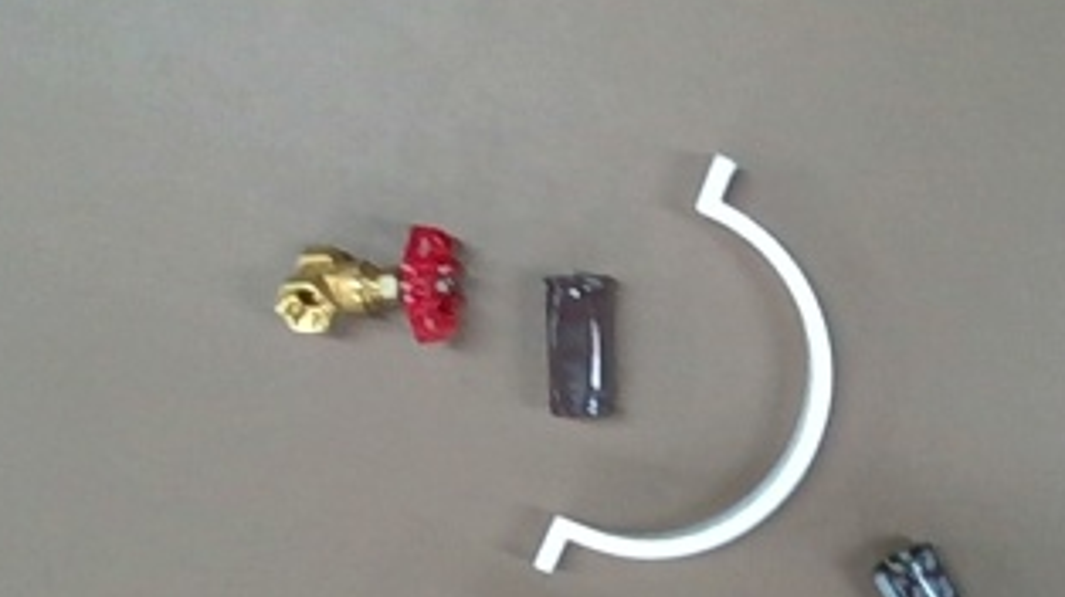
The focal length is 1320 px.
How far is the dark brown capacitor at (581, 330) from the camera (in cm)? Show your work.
True size ≈ 6.4 cm
Edges: (581, 273), (581, 418)
Size in pixels = 418 − 273 = 145 px
Depth = focal length × true size / size in pixels = 1320 × 6.4 / 145 = 58.3 cm
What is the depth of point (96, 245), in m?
0.603
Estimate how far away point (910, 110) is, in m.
0.578
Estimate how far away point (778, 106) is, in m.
0.580
